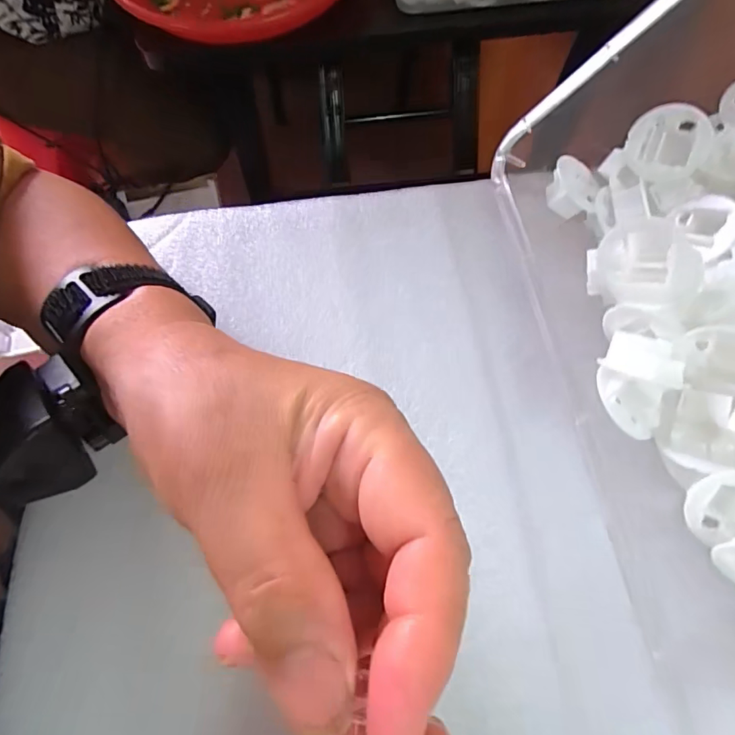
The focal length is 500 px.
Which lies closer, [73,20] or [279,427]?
[279,427]

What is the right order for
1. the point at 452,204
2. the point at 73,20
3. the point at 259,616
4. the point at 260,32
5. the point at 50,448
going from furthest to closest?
the point at 73,20 > the point at 260,32 > the point at 452,204 > the point at 50,448 > the point at 259,616

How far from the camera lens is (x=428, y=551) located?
0.370 ft

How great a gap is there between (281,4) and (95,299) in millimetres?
352

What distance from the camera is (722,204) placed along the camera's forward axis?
0.225 meters

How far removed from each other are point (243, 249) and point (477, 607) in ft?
0.754

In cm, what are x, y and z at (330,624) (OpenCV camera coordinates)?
(-0.9, 5.4, 11.2)

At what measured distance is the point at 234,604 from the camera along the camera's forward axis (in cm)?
11.0

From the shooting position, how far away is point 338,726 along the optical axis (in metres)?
0.106

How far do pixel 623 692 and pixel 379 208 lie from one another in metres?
0.271

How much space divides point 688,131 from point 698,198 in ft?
0.105

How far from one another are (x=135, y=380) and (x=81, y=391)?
0.063 m

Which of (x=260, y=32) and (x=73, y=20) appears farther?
(x=73, y=20)

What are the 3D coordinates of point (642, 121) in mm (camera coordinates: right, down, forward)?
(128, -116, 235)

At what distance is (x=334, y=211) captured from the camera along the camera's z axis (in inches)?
12.34

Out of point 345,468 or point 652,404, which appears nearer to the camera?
point 345,468

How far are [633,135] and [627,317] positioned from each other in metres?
0.096

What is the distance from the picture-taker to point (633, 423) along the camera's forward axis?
0.703 ft

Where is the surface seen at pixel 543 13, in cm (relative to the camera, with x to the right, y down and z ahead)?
(14.6, -29.8, 40.5)

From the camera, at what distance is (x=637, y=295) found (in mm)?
212

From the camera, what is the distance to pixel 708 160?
229 mm

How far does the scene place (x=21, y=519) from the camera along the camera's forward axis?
240 millimetres

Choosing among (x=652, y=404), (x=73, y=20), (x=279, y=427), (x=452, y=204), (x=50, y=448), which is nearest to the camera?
(x=279, y=427)
